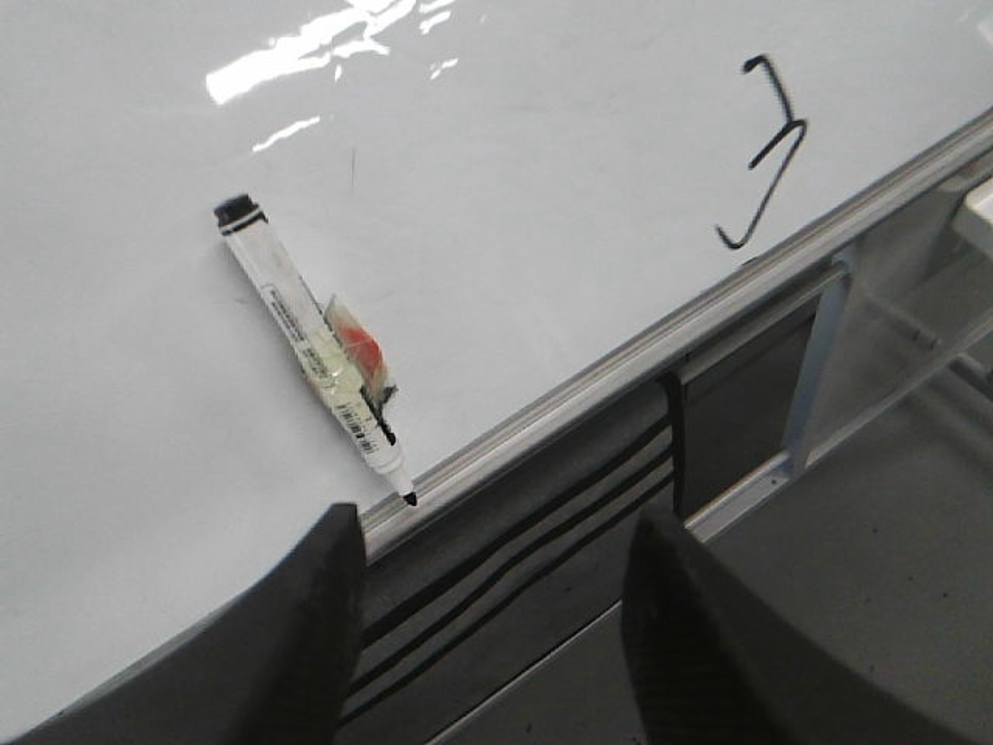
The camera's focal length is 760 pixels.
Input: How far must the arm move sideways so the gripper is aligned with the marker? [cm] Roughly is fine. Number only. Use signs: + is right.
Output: -6
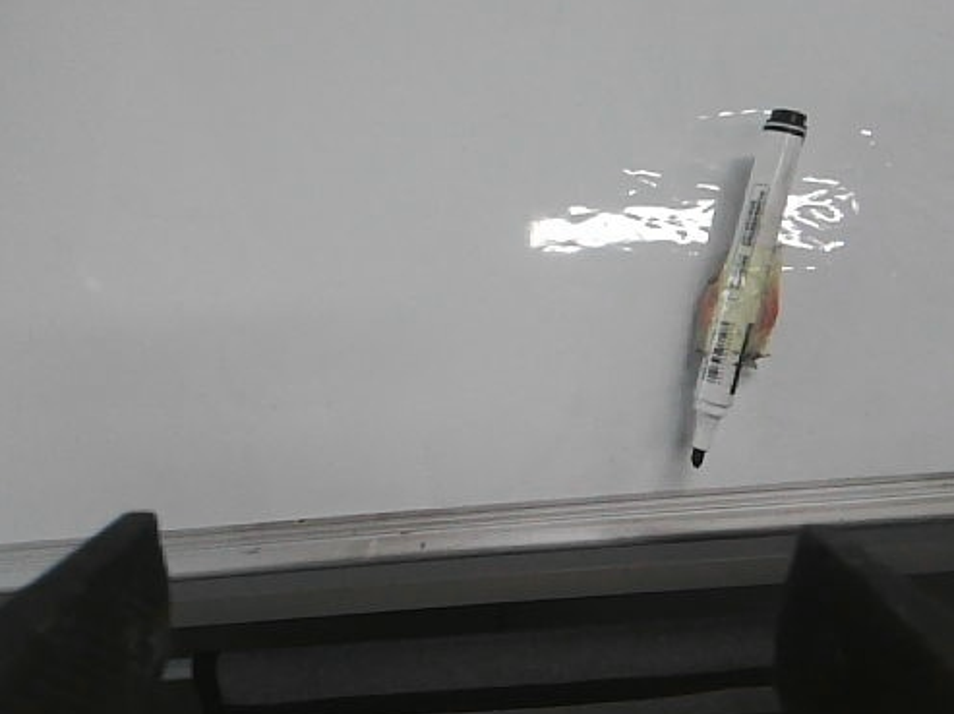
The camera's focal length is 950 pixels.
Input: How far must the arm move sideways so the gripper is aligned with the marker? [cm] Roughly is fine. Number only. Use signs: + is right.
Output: +10
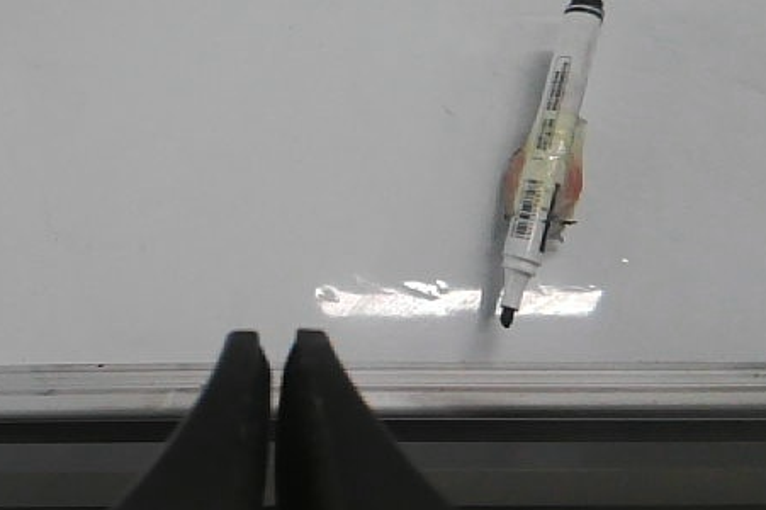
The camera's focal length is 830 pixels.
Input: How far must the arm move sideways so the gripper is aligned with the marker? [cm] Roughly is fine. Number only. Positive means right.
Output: +11
